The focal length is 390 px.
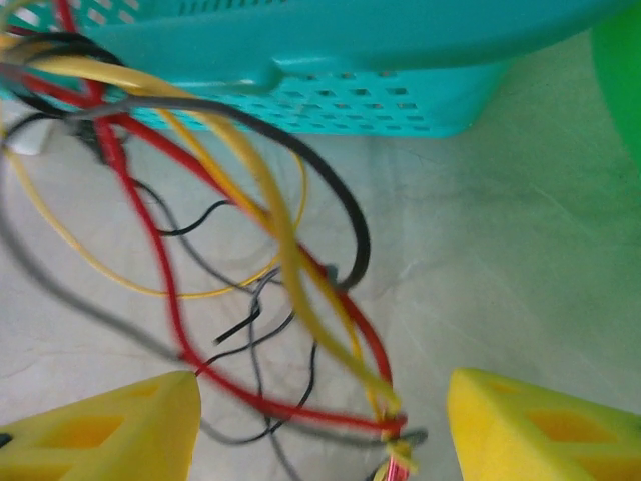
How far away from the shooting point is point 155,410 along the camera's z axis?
0.073 metres

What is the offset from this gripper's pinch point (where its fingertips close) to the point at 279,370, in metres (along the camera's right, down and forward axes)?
(-0.017, 0.020, 0.075)

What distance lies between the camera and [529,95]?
15.5 cm

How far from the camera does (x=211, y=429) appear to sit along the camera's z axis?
0.566ft

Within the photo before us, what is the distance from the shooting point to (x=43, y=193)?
0.248m

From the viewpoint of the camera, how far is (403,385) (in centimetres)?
14.9

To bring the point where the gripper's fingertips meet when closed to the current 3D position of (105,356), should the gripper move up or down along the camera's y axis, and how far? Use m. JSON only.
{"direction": "down", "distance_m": 0.024}

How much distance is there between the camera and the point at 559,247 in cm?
14.0

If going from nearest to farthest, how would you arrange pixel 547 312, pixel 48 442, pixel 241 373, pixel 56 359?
pixel 48 442
pixel 547 312
pixel 241 373
pixel 56 359

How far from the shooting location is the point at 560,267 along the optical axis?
0.139 m

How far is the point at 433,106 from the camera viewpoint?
11.7 cm

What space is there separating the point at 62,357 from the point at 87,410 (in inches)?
6.78

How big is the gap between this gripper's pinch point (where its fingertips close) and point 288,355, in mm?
77

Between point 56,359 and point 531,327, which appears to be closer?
point 531,327

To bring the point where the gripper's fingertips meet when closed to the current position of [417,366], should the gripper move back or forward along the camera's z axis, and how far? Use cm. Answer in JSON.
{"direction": "forward", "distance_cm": 5.6}

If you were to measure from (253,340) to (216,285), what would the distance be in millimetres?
33

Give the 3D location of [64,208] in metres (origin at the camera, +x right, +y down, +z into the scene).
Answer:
(-0.153, -0.020, 0.238)

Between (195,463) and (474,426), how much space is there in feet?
0.457

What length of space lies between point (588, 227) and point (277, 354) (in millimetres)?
129

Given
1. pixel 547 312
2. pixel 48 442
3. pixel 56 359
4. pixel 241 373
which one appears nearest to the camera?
pixel 48 442

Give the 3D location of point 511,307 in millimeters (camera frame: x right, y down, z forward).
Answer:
(71, 24, 142)

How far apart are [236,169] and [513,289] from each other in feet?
0.445

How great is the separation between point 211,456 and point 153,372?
4.9 centimetres

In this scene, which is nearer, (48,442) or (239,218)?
(48,442)

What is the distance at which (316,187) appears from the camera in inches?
7.09

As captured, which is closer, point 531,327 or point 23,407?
point 531,327

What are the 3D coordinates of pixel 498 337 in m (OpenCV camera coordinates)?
(0.066, 0.034, 0.141)
